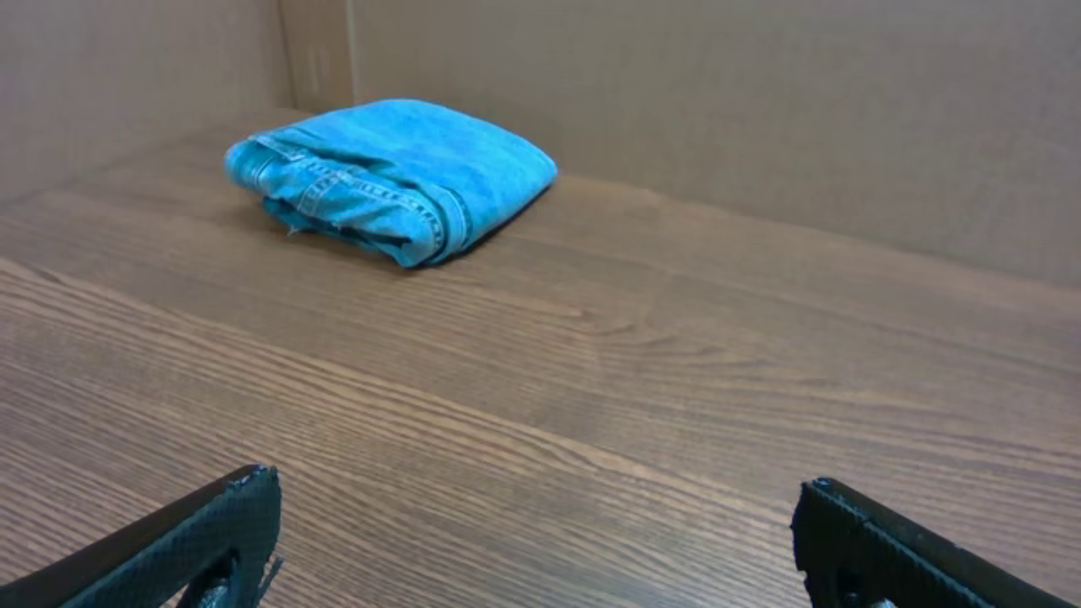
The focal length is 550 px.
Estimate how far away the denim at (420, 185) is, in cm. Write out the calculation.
Physical size ≈ 21.2 cm
Opposite edges: (262, 133), (510, 215)
Size in pixels = √((510 - 262)² + (215 - 133)²) = 261 px
Depth = focal length · physical size / size in pixels = 550 · 21.2 / 261 = 44.7 cm
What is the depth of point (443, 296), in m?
0.409
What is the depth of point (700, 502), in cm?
28.7
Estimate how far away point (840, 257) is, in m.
0.530
